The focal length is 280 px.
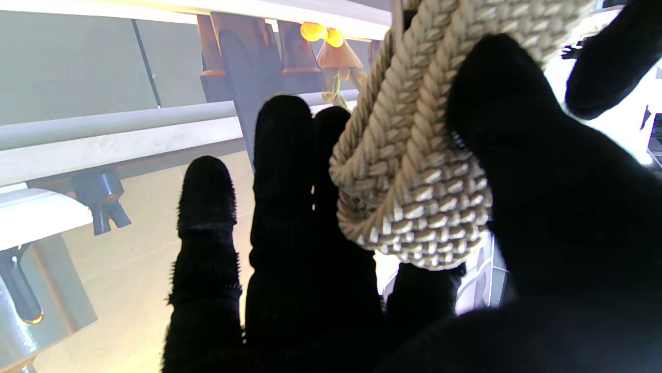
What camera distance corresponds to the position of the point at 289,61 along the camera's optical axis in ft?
1.32

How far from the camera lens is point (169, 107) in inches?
11.66

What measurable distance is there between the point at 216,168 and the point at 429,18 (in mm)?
91

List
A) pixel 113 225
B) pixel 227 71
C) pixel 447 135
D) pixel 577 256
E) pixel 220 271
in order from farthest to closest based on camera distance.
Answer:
pixel 227 71 → pixel 113 225 → pixel 220 271 → pixel 447 135 → pixel 577 256

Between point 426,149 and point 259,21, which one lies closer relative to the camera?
point 426,149

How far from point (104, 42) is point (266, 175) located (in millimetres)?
286

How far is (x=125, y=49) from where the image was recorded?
0.883 ft

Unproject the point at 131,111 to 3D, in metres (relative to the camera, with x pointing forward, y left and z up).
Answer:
(0.273, 0.194, 0.073)

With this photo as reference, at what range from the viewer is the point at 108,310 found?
263 mm

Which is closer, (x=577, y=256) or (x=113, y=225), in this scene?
(x=577, y=256)

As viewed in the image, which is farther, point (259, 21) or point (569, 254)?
point (259, 21)

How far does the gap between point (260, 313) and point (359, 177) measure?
2.06 inches

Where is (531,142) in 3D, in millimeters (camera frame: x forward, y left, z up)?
(57, -41, 9)

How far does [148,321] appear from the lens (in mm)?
288

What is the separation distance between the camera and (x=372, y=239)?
0.09m

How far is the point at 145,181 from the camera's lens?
28.2 cm

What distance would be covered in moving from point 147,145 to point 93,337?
0.18 meters

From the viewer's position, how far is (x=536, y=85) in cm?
6.6

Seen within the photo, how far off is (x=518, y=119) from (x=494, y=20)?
0.133 feet

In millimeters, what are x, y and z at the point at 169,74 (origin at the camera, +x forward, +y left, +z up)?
(296, 170, 118)

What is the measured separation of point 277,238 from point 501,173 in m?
0.06

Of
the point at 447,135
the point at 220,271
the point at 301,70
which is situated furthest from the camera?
the point at 301,70

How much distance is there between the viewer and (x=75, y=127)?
0.24 meters
